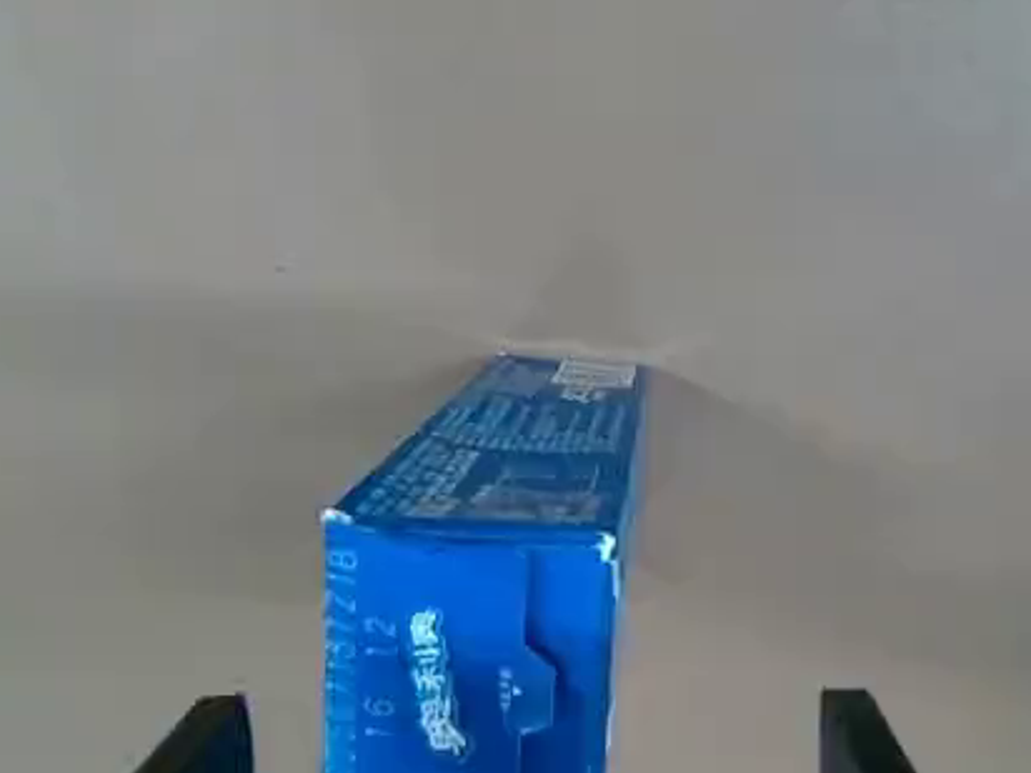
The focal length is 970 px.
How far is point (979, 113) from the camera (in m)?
0.319
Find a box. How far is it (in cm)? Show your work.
Location: (476, 549)
Edges: (327, 573), (618, 606)
Span in the image = √((618 − 327)² + (606 − 573)²) = 293 px
Real span ≈ 5.2 cm
Distance = focal length × real span ÷ span in the image = 970 × 5.2 ÷ 293 = 17.2 cm
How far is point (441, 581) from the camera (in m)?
0.169
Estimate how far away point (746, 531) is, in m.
0.348
